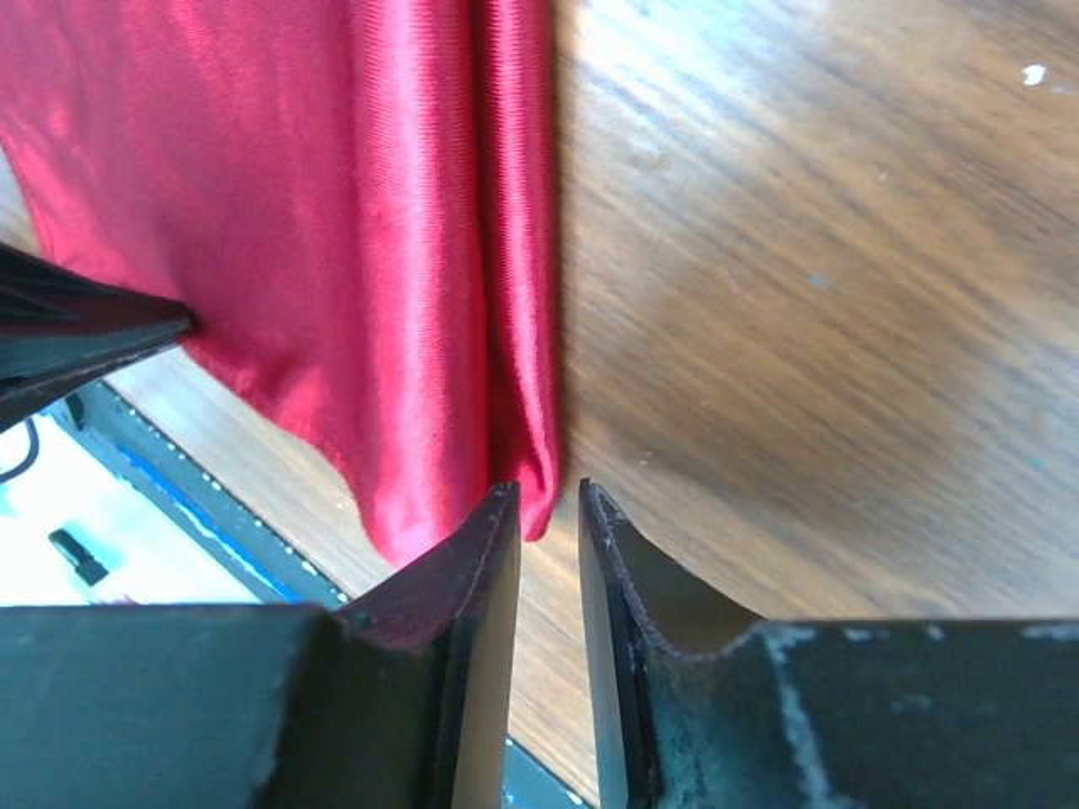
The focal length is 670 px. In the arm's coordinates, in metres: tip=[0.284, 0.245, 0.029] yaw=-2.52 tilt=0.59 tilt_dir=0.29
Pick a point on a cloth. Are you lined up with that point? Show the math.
Cloth: pixel (324, 172)
Spot straight below the gripper: (593, 441)
Offset right in the picture ≈ -0.073 m
Offset up in the picture ≈ 0.053 m
Picture right, in the arm's axes = (cos(yaw), sin(yaw)) = (cos(-2.52), sin(-2.52)) = (-0.813, -0.582)
Picture up, in the arm's axes = (-sin(yaw), cos(yaw)) = (0.582, -0.813)
Move = offset right × picture right + offset up × picture up = -0.073 × (-0.813, -0.582) + 0.053 × (0.582, -0.813) = (0.090, -0.001) m
New position = tip + move = (0.284, 0.245) + (0.090, -0.001) = (0.374, 0.244) m
Length of the move = √(0.090² + (-0.001)²) = 0.090 m
Lined up (within 0.02 m)? 0.090 ≥ 0.02, so no
